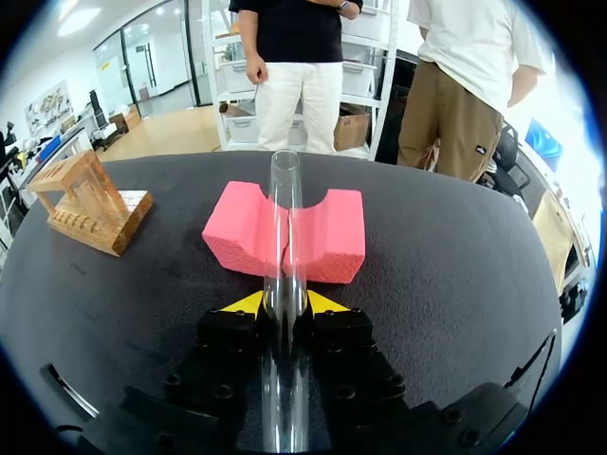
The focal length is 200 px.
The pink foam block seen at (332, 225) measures 1.3 inches across.
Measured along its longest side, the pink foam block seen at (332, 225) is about 2.1 inches.
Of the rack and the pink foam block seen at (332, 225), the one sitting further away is the rack.
